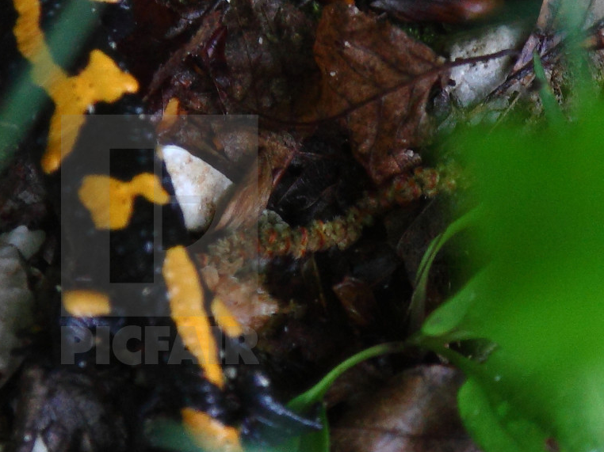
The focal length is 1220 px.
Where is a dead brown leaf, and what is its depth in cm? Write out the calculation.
Pixel: (374, 86)
Edges: (347, 2), (403, 171)
Size in pixels = sqrt((403 - 347)^2 + (171 - 2)^2) = 178 px
Physical size ≈ 3.2 cm
Depth = focal length * physical size / size in pixels = 1220 * 3.2 / 178 = 21.9 cm
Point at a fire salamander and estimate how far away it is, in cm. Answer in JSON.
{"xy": [89, 93], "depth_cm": 22.0}
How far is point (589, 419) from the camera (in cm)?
17.1
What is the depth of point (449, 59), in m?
0.223
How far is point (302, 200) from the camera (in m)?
0.219
